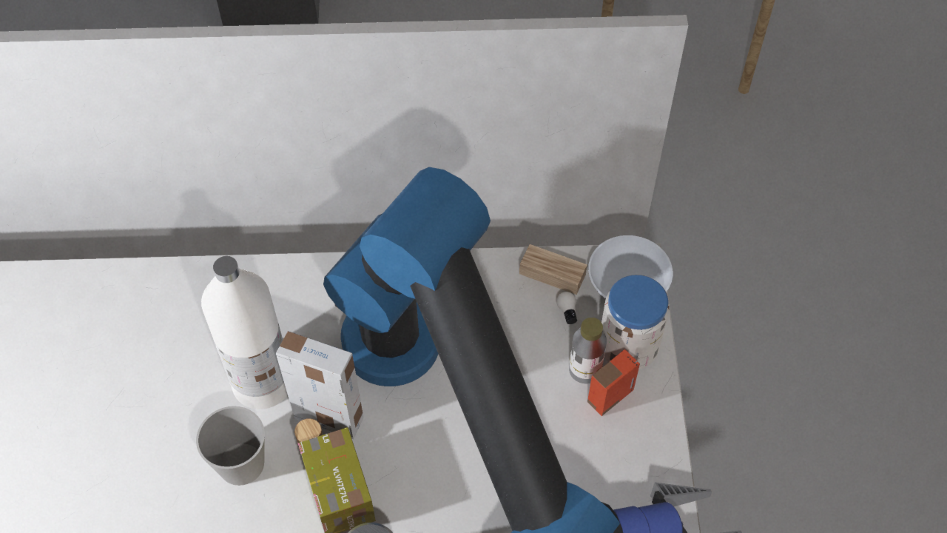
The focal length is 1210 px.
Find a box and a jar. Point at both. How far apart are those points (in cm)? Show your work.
Box: pixel (320, 383), depth ≈ 158.8 cm
Jar: pixel (635, 318), depth ≈ 166.1 cm
Difference across the image ≈ 42.9 cm
Depth difference = 166.1 - 158.8 = 7.3 cm
Total distance = √(difference across the image² + depth difference²) = √(42.9² + 7.3²) = 43.5 cm
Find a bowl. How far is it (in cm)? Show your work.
Pixel: (628, 262)
Edges: (588, 270), (669, 260)
Span in pixels = √((669 - 588)² + (270 - 260)²) = 82 px
Actual span ≈ 12.4 cm
Depth = focal length × actual span / span in pixels = 1210 × 12.4 / 82 = 183.0 cm
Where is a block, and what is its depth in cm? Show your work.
Pixel: (553, 269)
Edges: (522, 258), (582, 280)
Span in pixels = √((582 - 522)² + (280 - 258)²) = 64 px
Actual span ≈ 9.6 cm
Depth = focal length × actual span / span in pixels = 1210 × 9.6 / 64 = 181.5 cm
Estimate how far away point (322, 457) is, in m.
1.612
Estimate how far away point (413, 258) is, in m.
1.400
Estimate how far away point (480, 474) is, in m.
1.680
